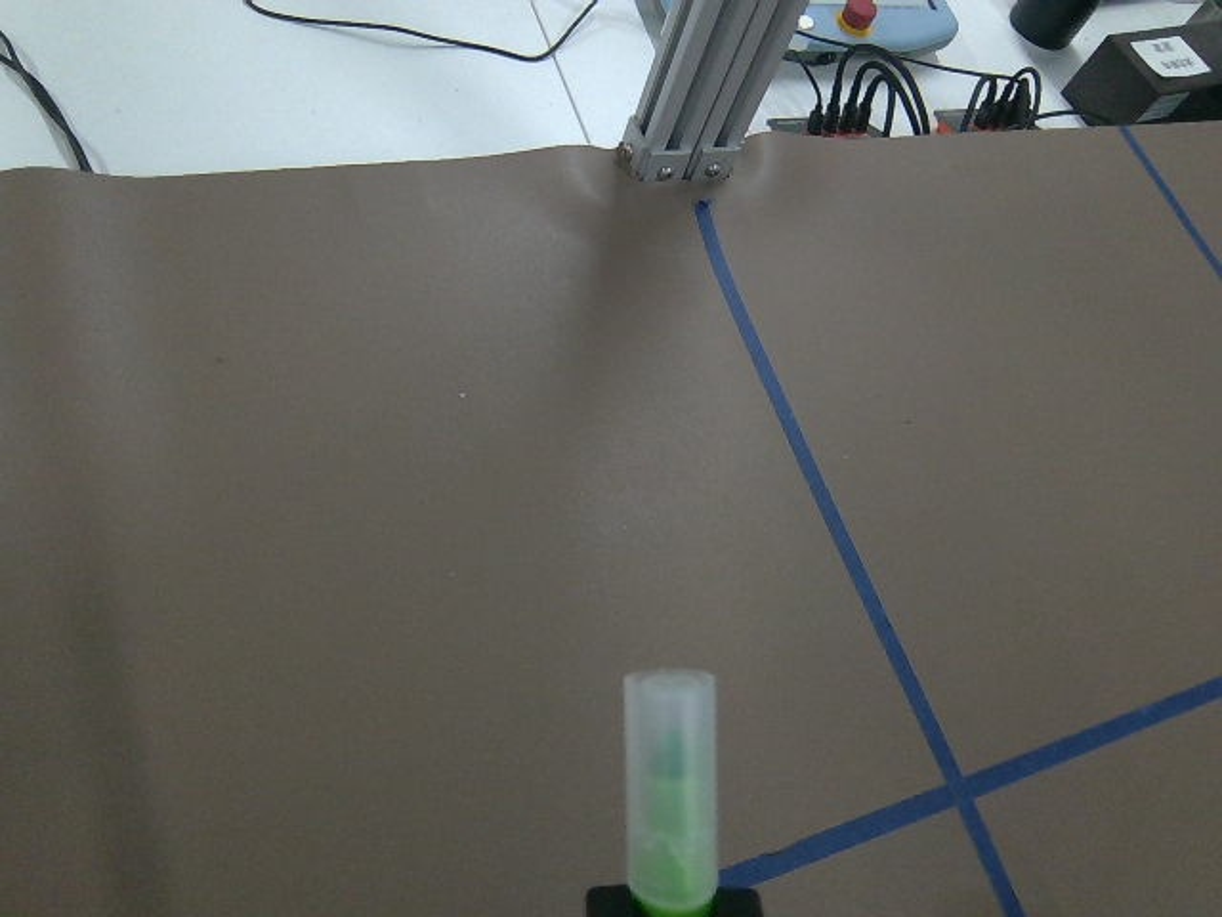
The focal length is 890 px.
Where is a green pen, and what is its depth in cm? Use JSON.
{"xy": [669, 702], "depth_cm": 15.6}
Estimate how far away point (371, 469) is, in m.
0.41
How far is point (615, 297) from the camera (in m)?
0.49
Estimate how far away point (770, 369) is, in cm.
49.9
